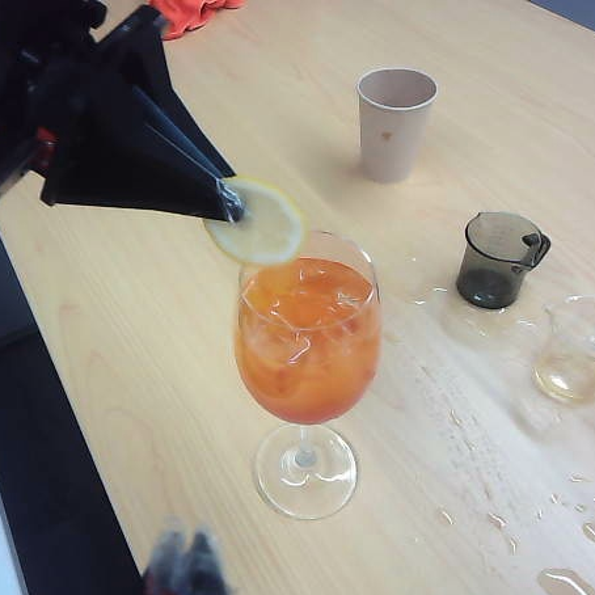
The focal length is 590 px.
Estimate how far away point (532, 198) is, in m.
0.59
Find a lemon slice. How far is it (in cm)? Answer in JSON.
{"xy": [268, 236], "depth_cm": 26.5}
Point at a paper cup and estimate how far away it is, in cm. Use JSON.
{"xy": [396, 95], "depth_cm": 60.3}
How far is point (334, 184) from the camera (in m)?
0.63
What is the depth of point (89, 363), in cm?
50.5
